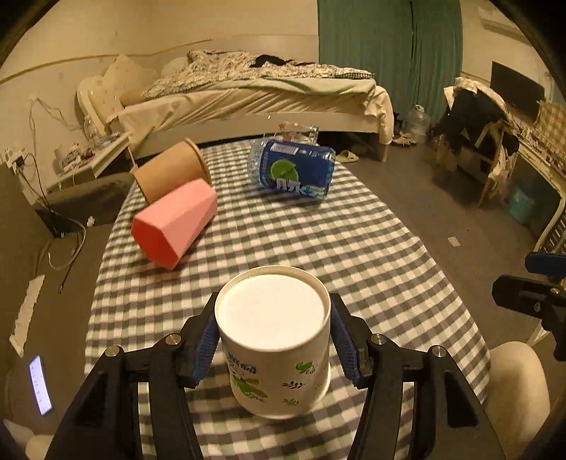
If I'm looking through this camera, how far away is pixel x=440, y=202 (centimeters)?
Somewhere near 115.6 centimeters.
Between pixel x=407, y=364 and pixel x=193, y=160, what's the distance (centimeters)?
My estimate is 28.5 centimeters.
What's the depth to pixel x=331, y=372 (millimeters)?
I'd say 140 millimeters.
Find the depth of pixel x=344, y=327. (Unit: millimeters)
It's about 82 millimeters away.
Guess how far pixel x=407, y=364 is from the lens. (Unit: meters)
0.060 meters, roughly.
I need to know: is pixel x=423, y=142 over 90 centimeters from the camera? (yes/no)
yes
